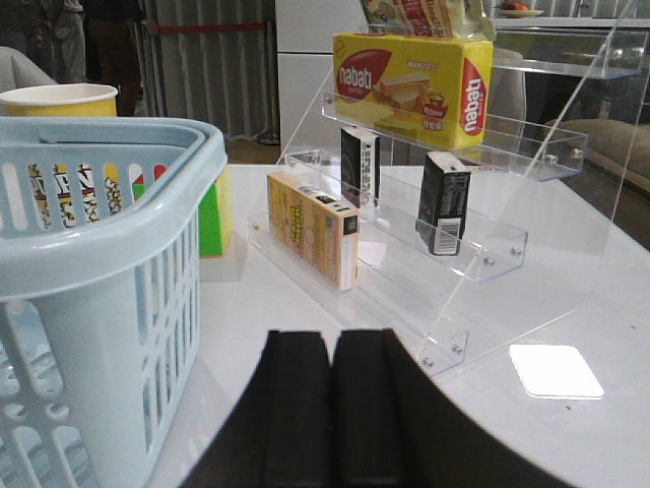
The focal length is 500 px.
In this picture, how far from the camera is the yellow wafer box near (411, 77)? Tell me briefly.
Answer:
Along the camera's viewing axis, the yellow wafer box near (411, 77) is 47.2 cm out.
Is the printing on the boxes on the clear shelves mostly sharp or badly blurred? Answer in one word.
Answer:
sharp
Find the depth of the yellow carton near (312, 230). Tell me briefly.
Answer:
The z-distance from the camera to the yellow carton near (312, 230) is 51.8 cm.
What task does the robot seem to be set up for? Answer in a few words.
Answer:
moving packaged goods between basket and shelf
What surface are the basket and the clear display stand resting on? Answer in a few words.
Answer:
a white tabletop
